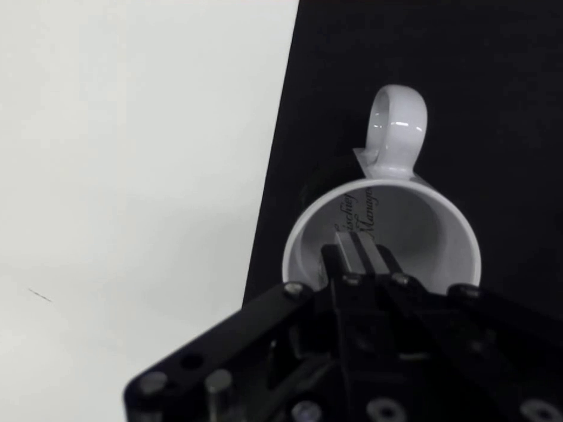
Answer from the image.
The thin dark strip seen at (362, 253) or the spot at (108, 146): which one is farther away from the camera? -> the spot at (108, 146)
From the camera's point of view, is the spot at (90, 155) more than 20 cm away? -> yes
What's the depth to the spot at (63, 171)? -> 31.5 cm
Is the spot at (169, 47) more remote from the camera than the spot at (439, 310)? -> yes
